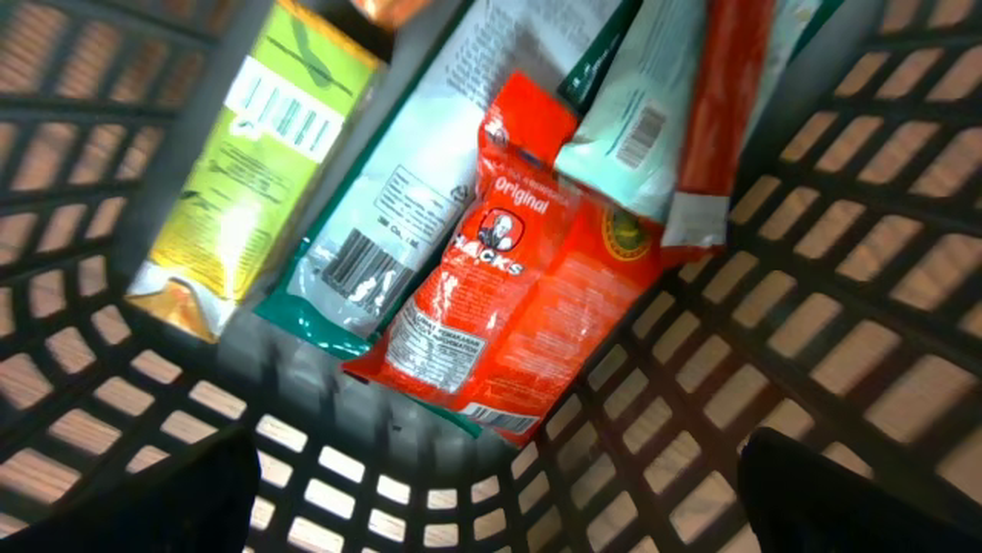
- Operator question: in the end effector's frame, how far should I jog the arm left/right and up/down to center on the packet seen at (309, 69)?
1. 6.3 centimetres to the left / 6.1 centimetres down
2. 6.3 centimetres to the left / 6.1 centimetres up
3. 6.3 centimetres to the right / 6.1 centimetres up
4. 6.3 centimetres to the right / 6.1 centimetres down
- 2.
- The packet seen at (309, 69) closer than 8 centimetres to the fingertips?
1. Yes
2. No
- 2.
